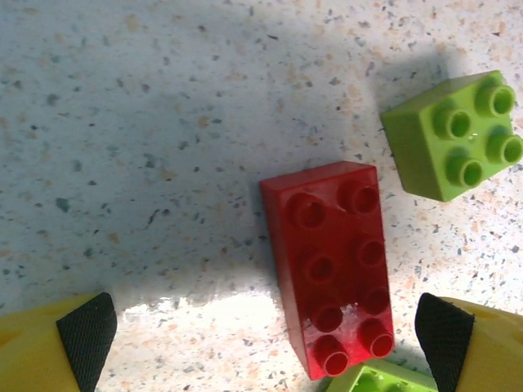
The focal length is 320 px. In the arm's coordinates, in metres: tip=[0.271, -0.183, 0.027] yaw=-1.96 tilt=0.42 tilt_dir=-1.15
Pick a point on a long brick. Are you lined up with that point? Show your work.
Long brick: at (331, 266)
Spot straight below the gripper: (251, 286)
Offset right in the picture ~ 0.018 m
Offset up in the picture ~ 0.014 m
Picture right, in the arm's axes = (cos(yaw), sin(yaw)) = (cos(-1.96), sin(-1.96)) = (-0.379, -0.925)
Picture up, in the arm's axes = (-sin(yaw), cos(yaw)) = (0.925, -0.379)
Move = offset right * picture right + offset up * picture up = 0.018 * (-0.379, -0.925) + 0.014 * (0.925, -0.379) = (0.006, -0.022) m
New position = tip + move = (0.271, -0.183) + (0.006, -0.022) = (0.277, -0.205) m
Distance to move = sqrt(0.006**2 + (-0.022)**2) = 0.023 m
Lined up (within 0.02 m)? 0.023 >= 0.02, so no
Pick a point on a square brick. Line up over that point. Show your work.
Square brick: at (454, 135)
Spot straight below the gripper: (251, 286)
Offset right in the picture ~ 0.057 m
Offset up in the picture ~ 0.051 m
Picture right, in the arm's axes = (cos(yaw), sin(yaw)) = (cos(-1.96), sin(-1.96)) = (-0.379, -0.925)
Picture up, in the arm's axes = (-sin(yaw), cos(yaw)) = (0.925, -0.379)
Move = offset right * picture right + offset up * picture up = 0.057 * (-0.379, -0.925) + 0.051 * (0.925, -0.379) = (0.026, -0.072) m
New position = tip + move = (0.271, -0.183) + (0.026, -0.072) = (0.297, -0.255) m
Distance to move = sqrt(0.026**2 + (-0.072)**2) = 0.077 m
Already lined up (within 0.02 m)? 0.077 >= 0.02, so no
